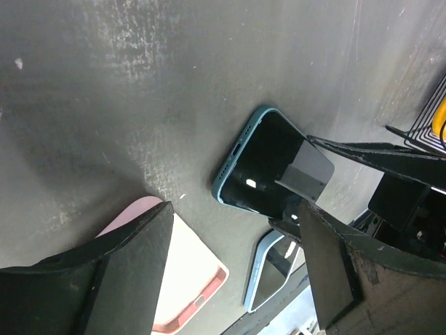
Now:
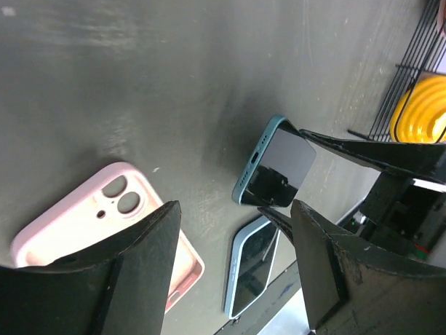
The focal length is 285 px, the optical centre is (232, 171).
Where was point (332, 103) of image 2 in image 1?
[373, 101]
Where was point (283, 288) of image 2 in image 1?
[302, 278]
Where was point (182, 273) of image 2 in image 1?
[207, 280]
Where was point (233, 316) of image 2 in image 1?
[252, 310]
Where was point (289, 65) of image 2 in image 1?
[332, 70]
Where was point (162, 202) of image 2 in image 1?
[188, 226]
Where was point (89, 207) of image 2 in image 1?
hidden
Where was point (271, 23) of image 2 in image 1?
[317, 27]
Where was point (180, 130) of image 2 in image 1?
[209, 155]
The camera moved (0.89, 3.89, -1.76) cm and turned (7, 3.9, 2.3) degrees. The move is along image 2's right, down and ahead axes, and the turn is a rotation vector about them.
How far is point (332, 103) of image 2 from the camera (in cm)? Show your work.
Same point in image 1: (373, 101)
Lens distortion: small
Corrected for the turn = (373, 101) rotated by (-7, -3.9, -2.3) degrees = (345, 134)
Parallax in y = 134 − 103 = 31 px
Pixels from centre = 134 − 171 = -37 px
Depth = (focal length × move down − pixels from centre × move ahead) ÷ parallax = (285 × 3.89 − (-37) × (-1.76)) ÷ 31 = (1108.65 − 65.12) ÷ 31 = 1043.53 ÷ 31 = 33.7 cm
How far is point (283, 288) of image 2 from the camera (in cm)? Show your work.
Same point in image 1: (302, 278)
Lens distortion: small
Corrected for the turn = (302, 278) rotated by (-7, -3.9, -2.3) degrees = (290, 315)
Parallax in y = 315 − 288 = 27 px
Pixels from centre = 315 − 171 = 144 px
Depth = (focal length × move down − pixels from centre × move ahead) ÷ parallax = (285 × 3.89 − 144 × (-1.76)) ÷ 27 = (1108.65 − (-253.44)) ÷ 27 = 1362.09 ÷ 27 = 50.4 cm
